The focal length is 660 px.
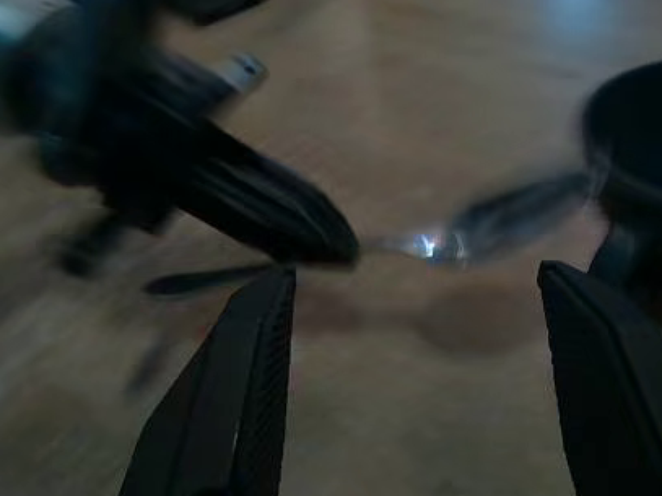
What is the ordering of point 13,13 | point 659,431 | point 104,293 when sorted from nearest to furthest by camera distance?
1. point 659,431
2. point 13,13
3. point 104,293

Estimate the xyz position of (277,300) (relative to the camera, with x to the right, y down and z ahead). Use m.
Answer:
(-0.007, 0.007, 0.095)

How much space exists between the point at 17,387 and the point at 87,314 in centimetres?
4.5

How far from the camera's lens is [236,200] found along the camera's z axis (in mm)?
232

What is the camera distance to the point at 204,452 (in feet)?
0.233

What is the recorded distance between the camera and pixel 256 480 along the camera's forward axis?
7.7 centimetres

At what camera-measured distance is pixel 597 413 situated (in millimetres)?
84

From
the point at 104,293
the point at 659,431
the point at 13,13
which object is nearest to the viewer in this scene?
the point at 659,431

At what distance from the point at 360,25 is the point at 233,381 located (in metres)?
0.476

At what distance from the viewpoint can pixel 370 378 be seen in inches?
10.37

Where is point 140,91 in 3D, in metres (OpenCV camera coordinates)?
(-0.064, -0.053, 0.220)

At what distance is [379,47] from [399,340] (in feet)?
0.903

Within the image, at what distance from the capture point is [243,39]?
53.4 cm

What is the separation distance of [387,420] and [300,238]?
0.247ft

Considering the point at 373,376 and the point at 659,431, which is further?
the point at 373,376

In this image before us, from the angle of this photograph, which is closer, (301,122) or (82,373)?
(82,373)

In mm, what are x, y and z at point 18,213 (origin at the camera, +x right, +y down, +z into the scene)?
(-190, -21, 406)

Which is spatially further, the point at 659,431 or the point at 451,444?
the point at 451,444

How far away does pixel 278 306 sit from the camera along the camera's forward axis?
0.094 m

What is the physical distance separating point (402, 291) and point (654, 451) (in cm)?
22.0

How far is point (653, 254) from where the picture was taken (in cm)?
23.4

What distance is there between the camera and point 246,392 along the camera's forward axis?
0.078m
